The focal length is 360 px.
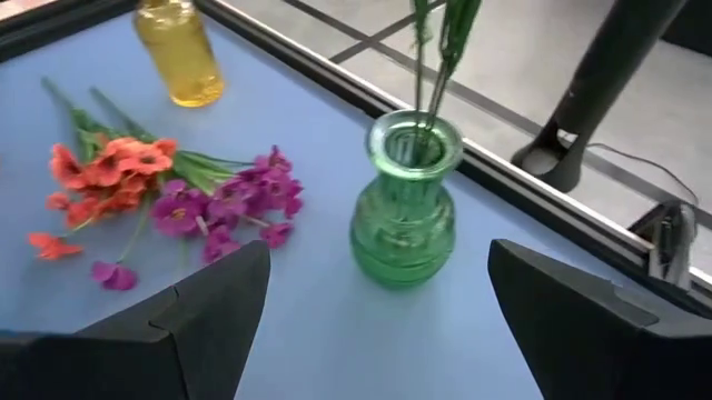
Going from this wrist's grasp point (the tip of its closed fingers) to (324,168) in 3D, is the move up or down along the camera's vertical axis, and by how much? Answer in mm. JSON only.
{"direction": "up", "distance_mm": 47}

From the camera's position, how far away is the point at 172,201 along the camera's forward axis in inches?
11.20

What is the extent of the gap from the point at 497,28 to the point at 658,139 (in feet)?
3.369

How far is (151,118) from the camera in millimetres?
404

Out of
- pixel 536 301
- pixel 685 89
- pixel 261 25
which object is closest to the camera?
pixel 536 301

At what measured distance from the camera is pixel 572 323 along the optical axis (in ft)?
0.239

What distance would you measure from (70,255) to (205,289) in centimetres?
31.5

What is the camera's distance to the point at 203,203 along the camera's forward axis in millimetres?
296

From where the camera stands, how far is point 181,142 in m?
0.380

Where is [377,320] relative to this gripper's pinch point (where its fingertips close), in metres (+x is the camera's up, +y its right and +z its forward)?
(-0.073, 0.006, 0.158)

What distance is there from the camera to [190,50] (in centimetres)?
36.6

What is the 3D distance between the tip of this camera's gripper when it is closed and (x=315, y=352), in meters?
0.176

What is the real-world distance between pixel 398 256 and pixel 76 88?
1.508 ft

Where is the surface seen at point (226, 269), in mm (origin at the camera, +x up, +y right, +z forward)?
(-17, -29, 83)

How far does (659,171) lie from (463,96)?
0.869 m

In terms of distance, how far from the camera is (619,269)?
0.281 metres

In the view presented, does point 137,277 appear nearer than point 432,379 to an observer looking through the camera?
No

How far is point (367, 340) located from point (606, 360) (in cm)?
21.2

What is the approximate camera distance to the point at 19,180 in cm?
35.2

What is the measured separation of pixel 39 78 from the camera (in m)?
0.453

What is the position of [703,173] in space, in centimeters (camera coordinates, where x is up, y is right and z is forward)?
(9.5, 142.4, 146.0)

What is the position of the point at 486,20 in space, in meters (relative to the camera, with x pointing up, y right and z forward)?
(1.056, 0.787, 2.142)

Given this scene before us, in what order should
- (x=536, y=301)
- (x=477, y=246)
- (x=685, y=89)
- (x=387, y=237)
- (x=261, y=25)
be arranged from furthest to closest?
(x=685, y=89) > (x=261, y=25) > (x=477, y=246) > (x=387, y=237) > (x=536, y=301)

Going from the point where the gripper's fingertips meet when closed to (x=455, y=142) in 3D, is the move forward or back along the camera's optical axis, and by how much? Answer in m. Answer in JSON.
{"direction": "forward", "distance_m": 0.082}

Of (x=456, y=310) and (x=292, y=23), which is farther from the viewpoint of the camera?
(x=292, y=23)

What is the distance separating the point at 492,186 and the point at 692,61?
2.408 m

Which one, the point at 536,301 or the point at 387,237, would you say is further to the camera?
the point at 387,237
